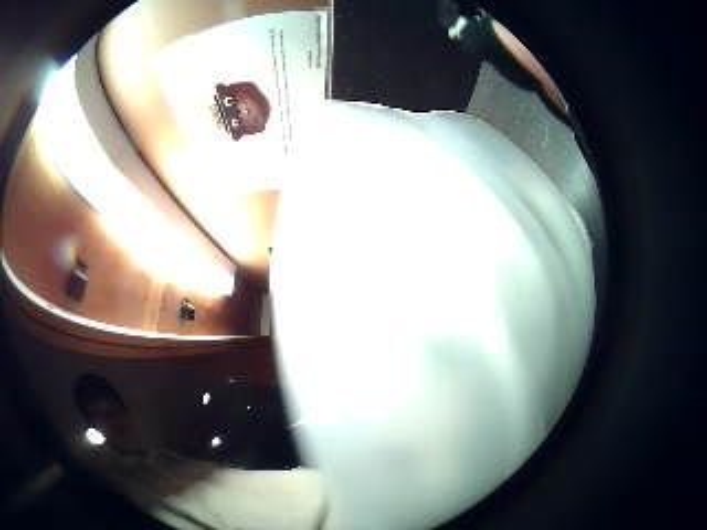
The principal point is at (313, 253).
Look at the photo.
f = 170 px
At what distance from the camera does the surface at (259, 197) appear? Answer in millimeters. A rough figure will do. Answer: Roughly 368mm.
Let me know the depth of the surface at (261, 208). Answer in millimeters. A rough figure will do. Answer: About 404mm.
